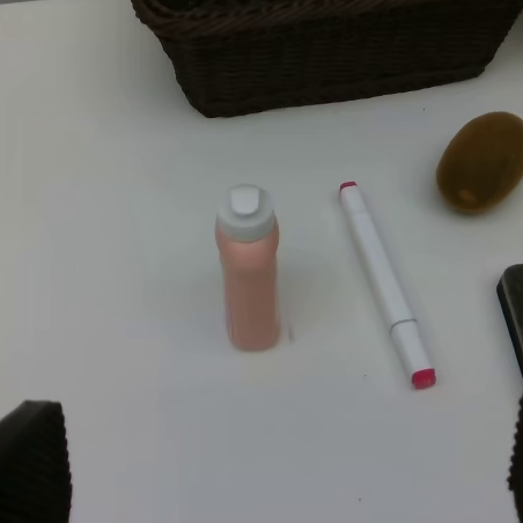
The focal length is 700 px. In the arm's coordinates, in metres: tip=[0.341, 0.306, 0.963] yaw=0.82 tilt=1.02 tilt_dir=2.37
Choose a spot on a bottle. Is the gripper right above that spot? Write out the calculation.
Bottle: at (250, 280)
Where the gripper would land: below the picture
Error right in the picture ≈ -0.005 m
Error up in the picture ≈ 0.155 m
Picture right, in the arm's axes = (cos(yaw), sin(yaw)) = (cos(0.82), sin(0.82)) = (0.682, 0.731)
Picture up, in the arm's axes = (-sin(yaw), cos(yaw)) = (-0.731, 0.682)
Move = error right · picture right + error up · picture up = -0.005 · (0.682, 0.731) + 0.155 · (-0.731, 0.682) = (-0.117, 0.102) m
New position = tip + move = (0.341, 0.306) + (-0.117, 0.102) = (0.224, 0.408) m
Distance to move = √((-0.117)² + 0.102²) = 0.155 m
Lined up (within 0.02 m)? 0.155 ≥ 0.02, so no
